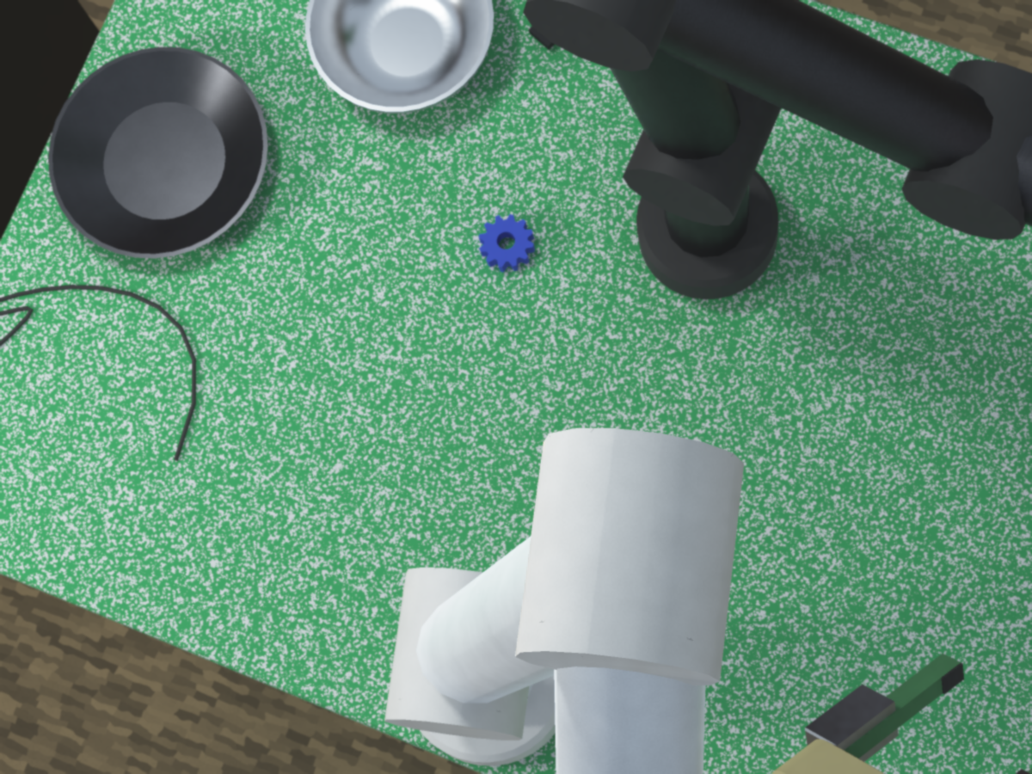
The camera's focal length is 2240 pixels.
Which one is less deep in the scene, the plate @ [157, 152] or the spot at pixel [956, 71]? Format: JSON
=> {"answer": "spot at pixel [956, 71]"}
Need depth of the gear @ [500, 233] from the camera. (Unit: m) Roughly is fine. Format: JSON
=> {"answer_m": 1.5}
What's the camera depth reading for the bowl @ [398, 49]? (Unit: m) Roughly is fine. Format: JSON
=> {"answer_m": 1.5}
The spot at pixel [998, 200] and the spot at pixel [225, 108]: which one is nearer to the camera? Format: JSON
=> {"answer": "spot at pixel [998, 200]"}
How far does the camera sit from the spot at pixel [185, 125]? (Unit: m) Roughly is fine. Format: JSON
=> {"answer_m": 1.5}
